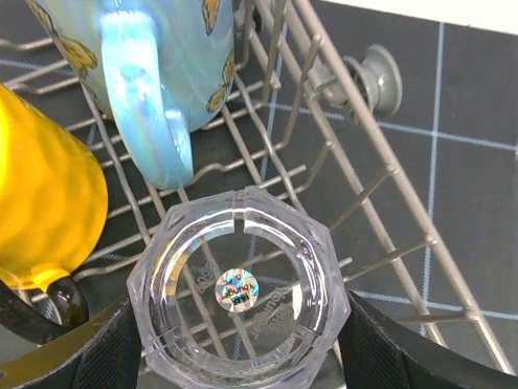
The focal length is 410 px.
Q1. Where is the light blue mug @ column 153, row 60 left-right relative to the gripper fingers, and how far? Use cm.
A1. 3.0 left

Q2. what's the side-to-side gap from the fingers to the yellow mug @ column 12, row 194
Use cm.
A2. 8.2 left

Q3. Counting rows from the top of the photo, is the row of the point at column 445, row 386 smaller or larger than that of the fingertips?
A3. larger

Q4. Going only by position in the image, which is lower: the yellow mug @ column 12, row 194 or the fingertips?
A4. the fingertips

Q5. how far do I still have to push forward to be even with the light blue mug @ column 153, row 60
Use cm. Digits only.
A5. 6.3

